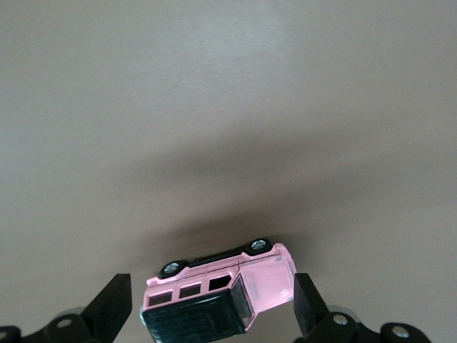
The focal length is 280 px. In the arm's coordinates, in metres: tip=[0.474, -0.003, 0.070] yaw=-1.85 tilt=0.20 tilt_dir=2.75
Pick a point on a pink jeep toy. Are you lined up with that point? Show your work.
Pink jeep toy: pixel (205, 299)
Spot straight below the gripper: (220, 221)
Gap right in the picture ~ -0.010 m
Gap up in the picture ~ -0.038 m
Picture right, in the arm's axes = (cos(yaw), sin(yaw)) = (cos(-1.85), sin(-1.85)) = (-0.276, -0.961)
Picture up, in the arm's axes = (-sin(yaw), cos(yaw)) = (0.961, -0.276)
Move = gap right * picture right + gap up * picture up = -0.010 * (-0.276, -0.961) + (-0.038) * (0.961, -0.276) = (-0.034, 0.020) m
Goal = tip + move = (0.474, -0.003) + (-0.034, 0.020) = (0.440, 0.017) m
Length of the move = sqrt((-0.034)**2 + 0.020**2) = 0.039 m
Lined up (within 0.02 m)? 0.039 >= 0.02, so no
